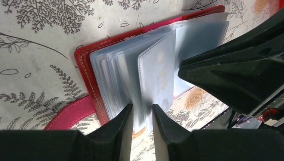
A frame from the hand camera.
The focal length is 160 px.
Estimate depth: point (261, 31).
13.1 cm
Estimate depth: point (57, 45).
10.7 cm
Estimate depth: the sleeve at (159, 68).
14.2 cm
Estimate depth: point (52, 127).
12.5 cm
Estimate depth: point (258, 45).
13.4 cm
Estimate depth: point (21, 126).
11.8 cm
